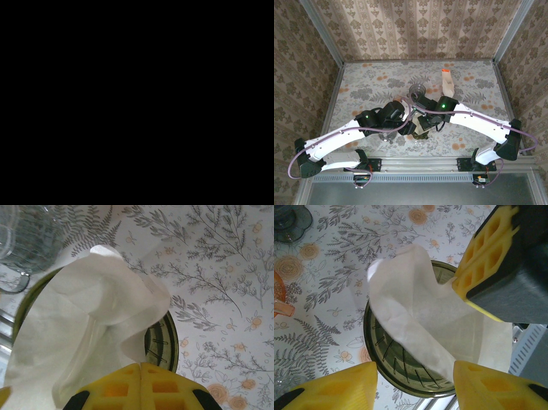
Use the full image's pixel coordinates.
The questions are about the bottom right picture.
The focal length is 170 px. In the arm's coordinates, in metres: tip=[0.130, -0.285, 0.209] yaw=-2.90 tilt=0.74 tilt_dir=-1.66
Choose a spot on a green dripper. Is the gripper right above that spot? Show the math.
Green dripper: at (396, 361)
Where the gripper would land: (400, 362)
Gap right in the picture ~ -0.004 m
Gap up in the picture ~ 0.001 m
Picture right, in the arm's axes = (cos(yaw), sin(yaw)) = (cos(-2.90), sin(-2.90)) = (-0.971, -0.239)
Picture up, in the arm's axes = (-sin(yaw), cos(yaw)) = (0.239, -0.971)
Move = gap right * picture right + gap up * picture up = -0.004 * (-0.971, -0.239) + 0.001 * (0.239, -0.971) = (0.004, 0.000) m
New position = tip + move = (0.130, -0.285) + (0.004, 0.000) = (0.134, -0.285) m
Distance to move = sqrt(0.004**2 + 0.000**2) = 0.004 m
Lined up (within 0.02 m)? 0.004 < 0.02, so yes
